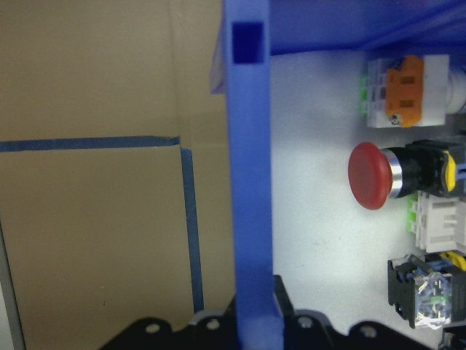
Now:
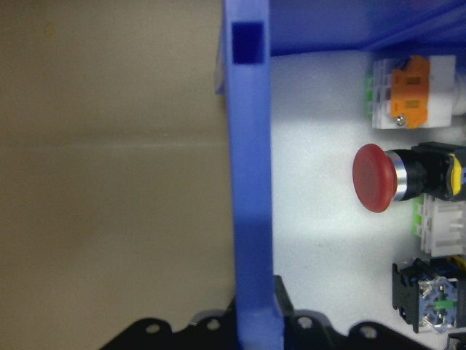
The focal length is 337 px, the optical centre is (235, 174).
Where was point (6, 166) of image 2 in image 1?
out of view
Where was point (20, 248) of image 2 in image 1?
out of view
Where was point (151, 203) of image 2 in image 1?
out of view
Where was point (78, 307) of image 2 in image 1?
[3, 25]
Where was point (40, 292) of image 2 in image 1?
out of view
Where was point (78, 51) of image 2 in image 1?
out of view
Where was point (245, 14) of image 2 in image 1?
moved
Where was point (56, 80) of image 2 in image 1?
out of view
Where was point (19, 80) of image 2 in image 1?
out of view
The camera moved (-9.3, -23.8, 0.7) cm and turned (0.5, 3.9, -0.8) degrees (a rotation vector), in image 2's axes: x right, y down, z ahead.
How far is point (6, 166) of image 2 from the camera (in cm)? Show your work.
Same point in image 1: out of view, so can't triangulate
Depth by eye ≈ 25.2 cm
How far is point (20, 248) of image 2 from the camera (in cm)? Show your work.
Same point in image 1: out of view, so can't triangulate
Depth by eye ≈ 26.3 cm
